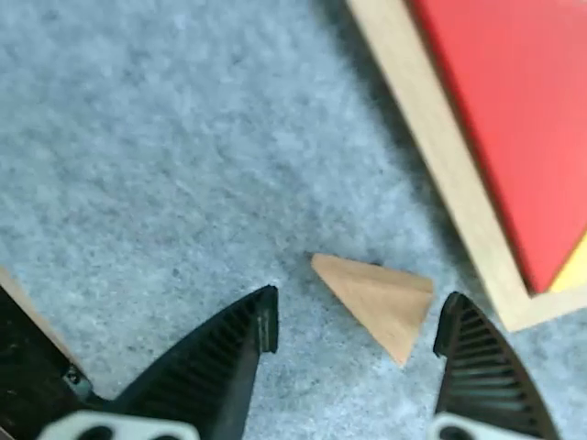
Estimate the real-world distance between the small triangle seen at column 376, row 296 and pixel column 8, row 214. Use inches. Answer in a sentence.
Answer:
Pixel column 8, row 214 lies at a distance from the small triangle seen at column 376, row 296 of about 4.3 inches.
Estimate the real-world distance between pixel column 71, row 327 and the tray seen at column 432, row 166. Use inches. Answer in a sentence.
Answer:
The tray seen at column 432, row 166 lies at a distance from pixel column 71, row 327 of about 4.9 inches.
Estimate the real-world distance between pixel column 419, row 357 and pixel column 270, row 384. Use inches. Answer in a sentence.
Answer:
Pixel column 270, row 384 lies at a distance from pixel column 419, row 357 of about 2.1 inches.
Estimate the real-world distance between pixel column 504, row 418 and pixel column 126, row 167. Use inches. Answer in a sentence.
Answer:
Pixel column 126, row 167 lies at a distance from pixel column 504, row 418 of about 4.2 inches.
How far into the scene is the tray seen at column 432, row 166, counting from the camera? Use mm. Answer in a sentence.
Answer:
The z-distance from the camera to the tray seen at column 432, row 166 is 103 millimetres.
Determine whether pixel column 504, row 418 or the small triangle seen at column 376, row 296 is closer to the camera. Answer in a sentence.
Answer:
Out of pixel column 504, row 418 and the small triangle seen at column 376, row 296, closest to the camera is pixel column 504, row 418.
